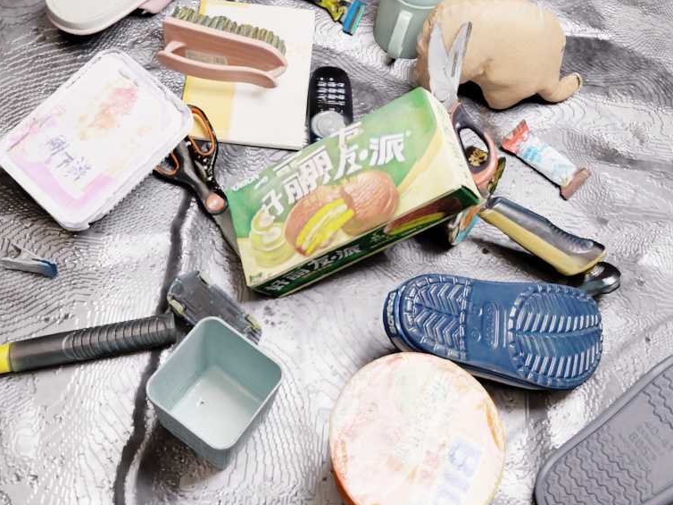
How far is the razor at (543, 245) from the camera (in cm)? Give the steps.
Edge pixels: (477, 212), (620, 281)
True size parallel to the image plane ~ 16.8 cm
Size in pixels = sqrt((620 - 477)**2 + (281 - 212)**2) = 159 px
Focal length ~ 820 px
Depth = focal length * true size / size in pixels = 820 * 16.8 / 159 = 86.6 cm
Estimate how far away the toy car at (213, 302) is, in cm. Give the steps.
Edge pixels: (173, 280), (256, 343)
True size parallel to the image plane ~ 10.3 cm
Size in pixels = sqrt((256 - 173)**2 + (343 - 280)**2) = 104 px
Depth = focal length * true size / size in pixels = 820 * 10.3 / 104 = 81.2 cm
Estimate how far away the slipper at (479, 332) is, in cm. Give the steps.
Edge pixels: (383, 323), (603, 341)
True size parallel to the image plane ~ 21.6 cm
Size in pixels = sqrt((603 - 383)**2 + (341 - 323)**2) = 221 px
Depth = focal length * true size / size in pixels = 820 * 21.6 / 221 = 80.1 cm
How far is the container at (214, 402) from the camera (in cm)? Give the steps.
Edge pixels: (250, 340), (175, 436)
True size parallel to the image plane ~ 10.9 cm
Size in pixels = sqrt((250 - 175)**2 + (436 - 340)**2) = 122 px
Depth = focal length * true size / size in pixels = 820 * 10.9 / 122 = 73.3 cm
